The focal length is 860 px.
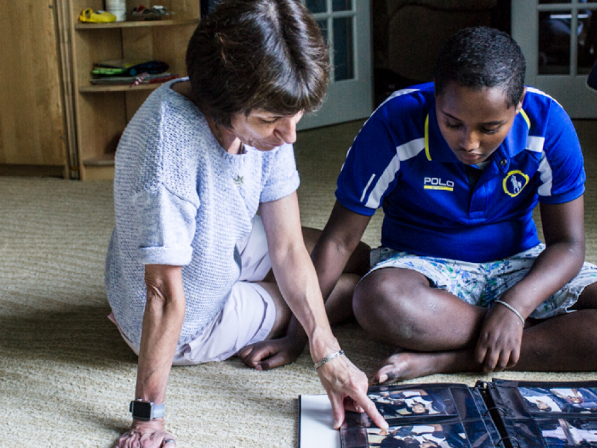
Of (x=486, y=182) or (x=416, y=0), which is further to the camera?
(x=416, y=0)

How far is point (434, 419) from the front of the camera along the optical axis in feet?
3.69

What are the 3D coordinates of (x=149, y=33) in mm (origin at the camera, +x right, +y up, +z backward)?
(-558, 713, -3180)

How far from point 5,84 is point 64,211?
2.68 feet

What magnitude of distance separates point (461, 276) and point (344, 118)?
2.95 m

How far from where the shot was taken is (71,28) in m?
3.03

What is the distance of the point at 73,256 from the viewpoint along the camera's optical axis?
2.11m

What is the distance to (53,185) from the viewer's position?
3.09 m

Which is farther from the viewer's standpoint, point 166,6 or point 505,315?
point 166,6

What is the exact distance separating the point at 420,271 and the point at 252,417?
36 centimetres

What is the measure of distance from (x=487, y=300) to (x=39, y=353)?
2.55 feet

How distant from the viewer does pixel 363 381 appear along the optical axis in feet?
3.62

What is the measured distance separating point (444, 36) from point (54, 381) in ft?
13.4

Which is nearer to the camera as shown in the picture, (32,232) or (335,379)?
(335,379)

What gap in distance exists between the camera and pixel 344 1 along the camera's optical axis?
13.7 ft

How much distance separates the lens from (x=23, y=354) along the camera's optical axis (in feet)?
4.86

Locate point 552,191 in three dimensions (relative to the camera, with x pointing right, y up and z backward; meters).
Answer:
(0.39, 0.05, -1.34)

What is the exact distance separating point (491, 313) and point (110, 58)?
230 centimetres

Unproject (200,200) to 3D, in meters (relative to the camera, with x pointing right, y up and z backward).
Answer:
(-0.13, 0.03, -1.10)

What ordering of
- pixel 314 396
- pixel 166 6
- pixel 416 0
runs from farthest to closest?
pixel 416 0, pixel 166 6, pixel 314 396

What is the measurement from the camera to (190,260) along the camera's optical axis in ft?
3.48

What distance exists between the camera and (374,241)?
2129mm

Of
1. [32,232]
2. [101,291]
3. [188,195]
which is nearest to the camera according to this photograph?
[188,195]
